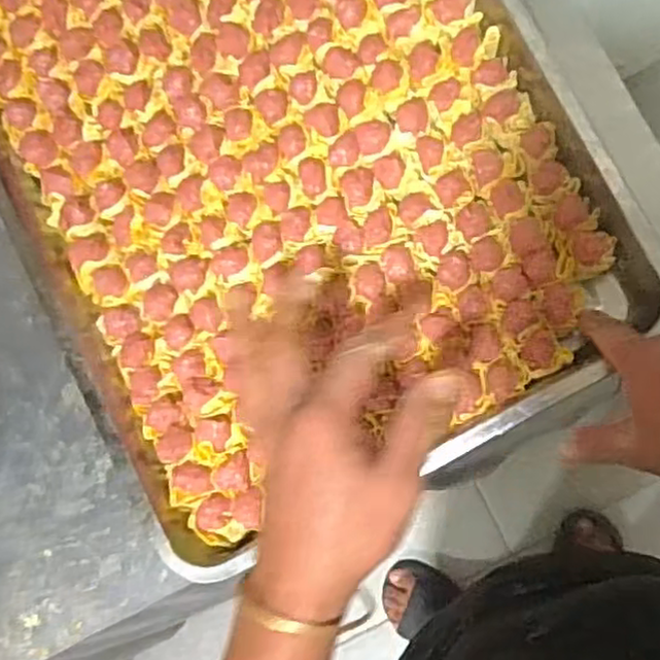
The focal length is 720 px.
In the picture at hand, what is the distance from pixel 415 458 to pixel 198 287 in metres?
0.246

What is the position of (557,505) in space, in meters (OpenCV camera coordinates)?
(0.399, 0.308, 1.184)

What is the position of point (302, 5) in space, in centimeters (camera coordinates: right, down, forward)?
(-1.3, -23.4, 55.7)

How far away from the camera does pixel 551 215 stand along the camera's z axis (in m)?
0.483

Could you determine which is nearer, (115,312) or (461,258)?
(461,258)

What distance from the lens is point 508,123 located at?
0.503 metres

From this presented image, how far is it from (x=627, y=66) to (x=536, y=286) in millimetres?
916

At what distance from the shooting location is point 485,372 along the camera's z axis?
1.547ft

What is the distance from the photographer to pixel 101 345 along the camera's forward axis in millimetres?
556

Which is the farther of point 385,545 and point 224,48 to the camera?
point 224,48

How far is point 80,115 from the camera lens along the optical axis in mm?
599

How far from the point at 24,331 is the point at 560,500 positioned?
898 mm

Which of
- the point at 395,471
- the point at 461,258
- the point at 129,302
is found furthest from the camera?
the point at 129,302

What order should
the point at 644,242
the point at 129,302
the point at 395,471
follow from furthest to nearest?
the point at 129,302
the point at 644,242
the point at 395,471

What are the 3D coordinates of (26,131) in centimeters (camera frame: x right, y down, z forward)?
(-21.3, -14.3, 60.1)

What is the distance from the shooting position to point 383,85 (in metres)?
0.532

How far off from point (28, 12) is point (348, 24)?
0.804ft

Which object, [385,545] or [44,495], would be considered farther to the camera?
[44,495]

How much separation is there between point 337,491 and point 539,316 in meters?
0.200

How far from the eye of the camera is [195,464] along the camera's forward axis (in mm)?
522

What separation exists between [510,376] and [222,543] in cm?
22.7

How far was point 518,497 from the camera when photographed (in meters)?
1.189

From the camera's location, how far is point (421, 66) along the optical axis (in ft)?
1.724
